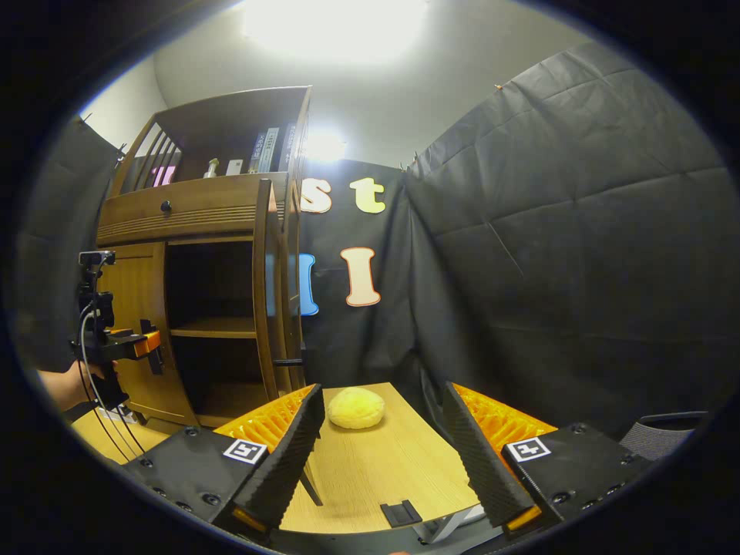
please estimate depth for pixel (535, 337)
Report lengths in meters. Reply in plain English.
I'd say 0.52 meters.
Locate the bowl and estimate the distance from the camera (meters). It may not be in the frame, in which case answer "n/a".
n/a
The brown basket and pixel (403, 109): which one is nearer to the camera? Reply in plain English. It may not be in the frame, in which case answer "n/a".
n/a
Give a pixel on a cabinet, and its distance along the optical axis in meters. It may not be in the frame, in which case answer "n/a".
(196, 208), 0.43 meters
